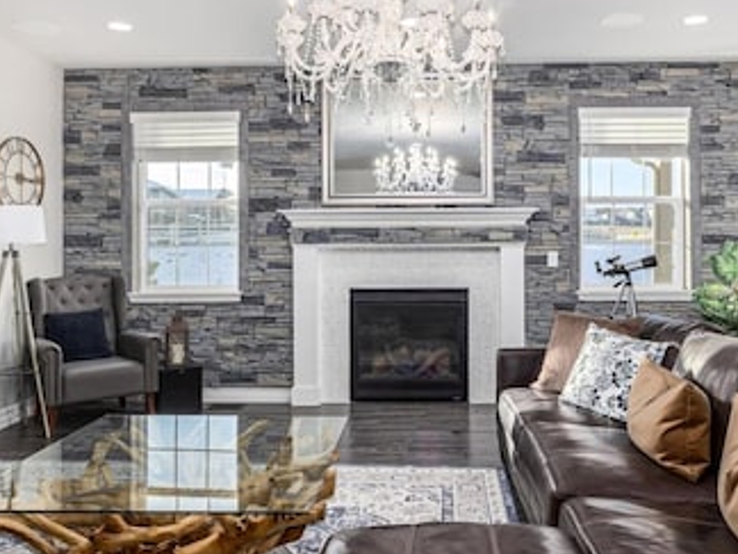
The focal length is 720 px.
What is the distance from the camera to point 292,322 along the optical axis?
5.76 metres

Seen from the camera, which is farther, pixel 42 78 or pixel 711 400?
pixel 42 78

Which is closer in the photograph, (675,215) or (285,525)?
(285,525)

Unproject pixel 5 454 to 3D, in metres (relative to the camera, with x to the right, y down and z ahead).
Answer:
(-2.10, 1.03, 4.40)

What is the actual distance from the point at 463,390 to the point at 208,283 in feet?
7.23

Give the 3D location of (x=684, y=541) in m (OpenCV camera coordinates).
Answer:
(0.80, 0.67, 1.82)

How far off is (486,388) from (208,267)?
2.41 metres

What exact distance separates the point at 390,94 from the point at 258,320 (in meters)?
2.06

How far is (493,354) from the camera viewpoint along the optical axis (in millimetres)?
5590

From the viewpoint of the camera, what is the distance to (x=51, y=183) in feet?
18.7

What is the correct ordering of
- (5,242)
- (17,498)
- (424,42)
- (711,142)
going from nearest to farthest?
(17,498) → (424,42) → (5,242) → (711,142)

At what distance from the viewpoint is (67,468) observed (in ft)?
9.08

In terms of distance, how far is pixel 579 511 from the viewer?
6.82ft

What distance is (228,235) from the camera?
5.87 metres

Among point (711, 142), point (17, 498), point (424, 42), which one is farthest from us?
point (711, 142)

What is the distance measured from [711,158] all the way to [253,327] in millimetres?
3835

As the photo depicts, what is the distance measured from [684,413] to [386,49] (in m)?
1.79

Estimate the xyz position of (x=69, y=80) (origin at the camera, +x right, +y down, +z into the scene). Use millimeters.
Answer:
(-2367, -1567, 5838)

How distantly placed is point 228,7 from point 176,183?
193cm

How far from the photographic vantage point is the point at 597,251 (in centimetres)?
559

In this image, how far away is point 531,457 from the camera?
2740mm

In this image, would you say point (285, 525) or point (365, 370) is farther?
point (365, 370)

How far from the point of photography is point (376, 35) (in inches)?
113
